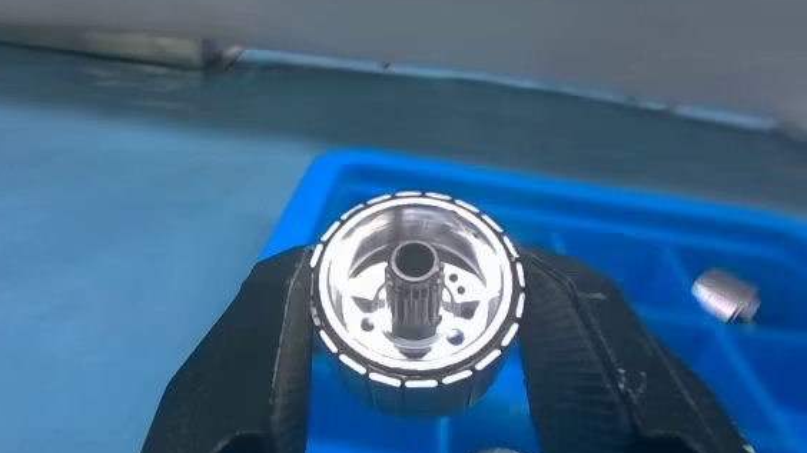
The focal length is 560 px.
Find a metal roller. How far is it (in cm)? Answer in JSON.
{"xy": [417, 303], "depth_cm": 8.6}
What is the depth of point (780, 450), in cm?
16.4
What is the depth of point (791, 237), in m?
0.246
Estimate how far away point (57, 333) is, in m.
0.230
